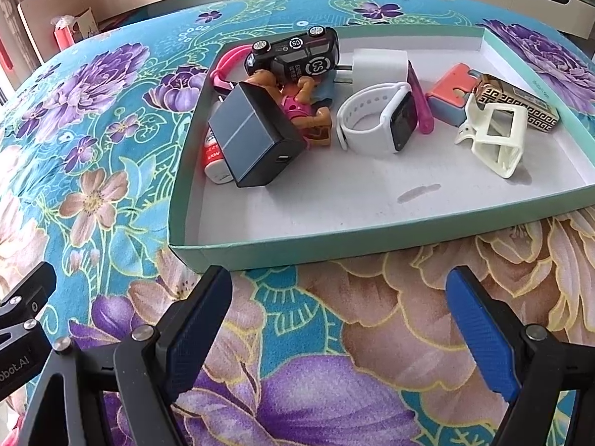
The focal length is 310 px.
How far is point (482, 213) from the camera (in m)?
0.148
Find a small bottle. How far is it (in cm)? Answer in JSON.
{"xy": [212, 160], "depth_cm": 18.4}
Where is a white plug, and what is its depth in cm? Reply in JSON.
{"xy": [379, 67], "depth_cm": 21.5}
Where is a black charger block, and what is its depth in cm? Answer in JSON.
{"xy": [255, 137], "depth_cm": 16.3}
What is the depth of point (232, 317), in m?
0.144
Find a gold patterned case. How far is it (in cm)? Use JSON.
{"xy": [541, 114], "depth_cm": 20.8}
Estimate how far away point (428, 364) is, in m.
0.126
